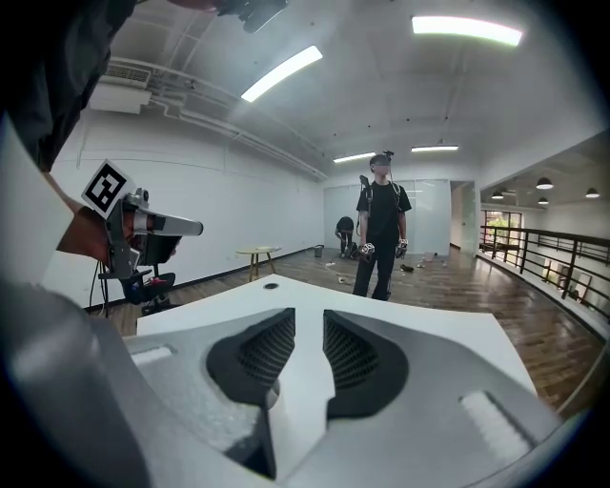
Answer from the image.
I'd like the distance from the camera to the surface at (195, 129). Answer in m. No need to be exact.

1.8 metres

Depth of the surface at (426, 243) from the viewer (m)? No need to be exact.

3.6 metres

In this image, which is closer: the surface at (294, 112) or the surface at (351, 176)?

The surface at (294, 112)

Tell me how far it is between the surface at (294, 112) and the surface at (335, 191). Answer in m. No need to be exact.

2.9 metres

How far away does the surface at (374, 233) sit from the point where this was shot (m)? No need to be exact.

1.3 metres

